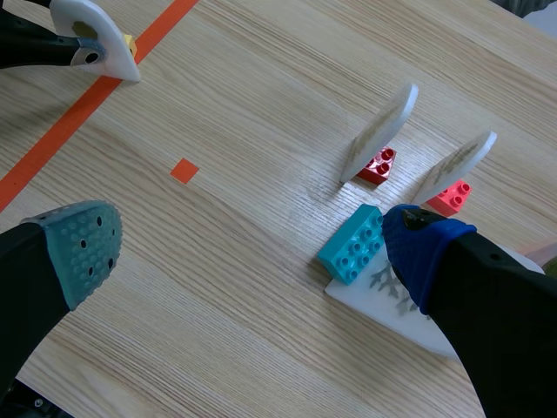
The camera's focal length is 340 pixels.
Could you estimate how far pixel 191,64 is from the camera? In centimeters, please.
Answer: The depth is 35.1 cm.
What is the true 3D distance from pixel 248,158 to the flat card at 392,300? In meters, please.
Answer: About 0.181 m.
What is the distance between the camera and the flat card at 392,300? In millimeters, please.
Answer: The flat card at 392,300 sits about 254 mm away.
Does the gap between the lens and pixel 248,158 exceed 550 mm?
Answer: No
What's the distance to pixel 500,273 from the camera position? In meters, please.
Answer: Close to 0.068 m.
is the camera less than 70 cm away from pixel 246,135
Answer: Yes
